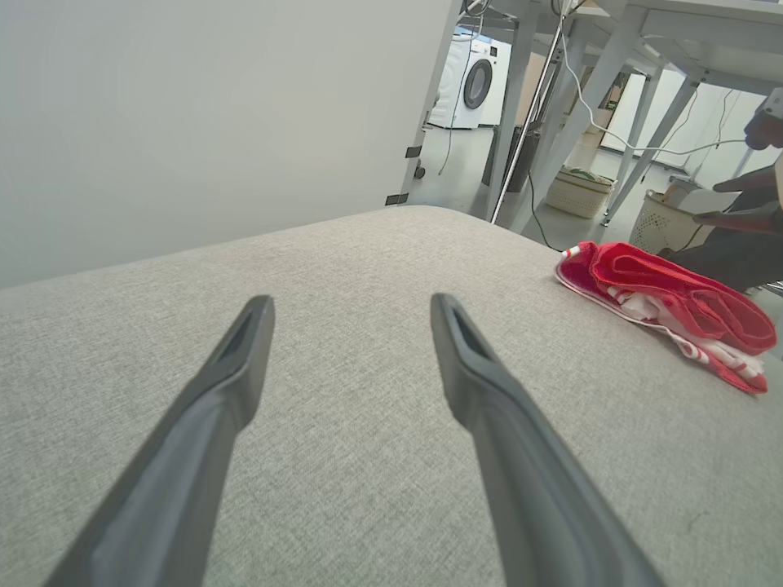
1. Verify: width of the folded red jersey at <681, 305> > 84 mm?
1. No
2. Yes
1. No
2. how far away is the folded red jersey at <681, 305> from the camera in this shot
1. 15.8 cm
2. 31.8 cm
2. 31.8 cm
